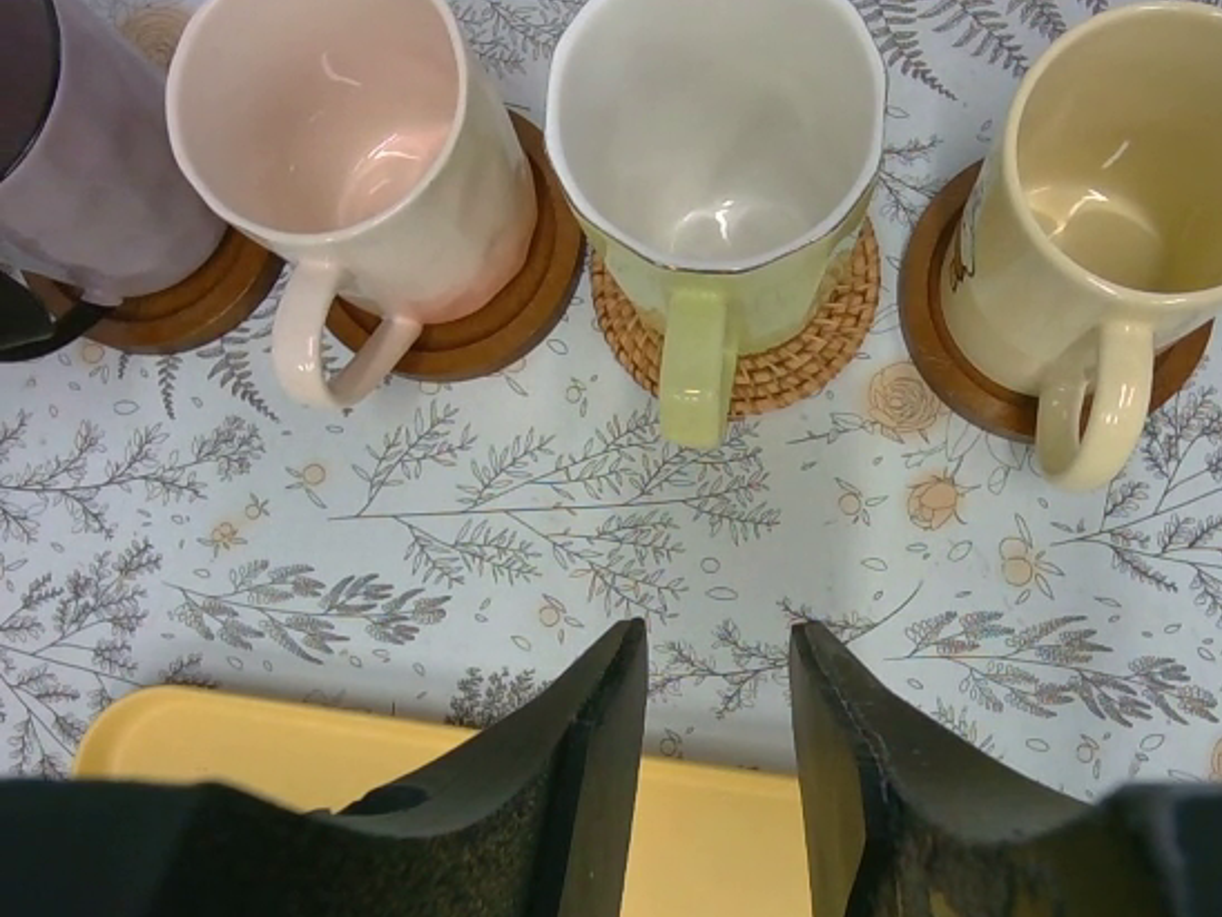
Along its longest axis, the green handle near column 701, row 340 measures 3.8 centimeters.
Of the green handle near column 701, row 340 and the yellow cup near column 710, row 117, the lower depth value goes to the green handle.
Edge to edge, the green handle near column 701, row 340 spans 1.8 centimeters.
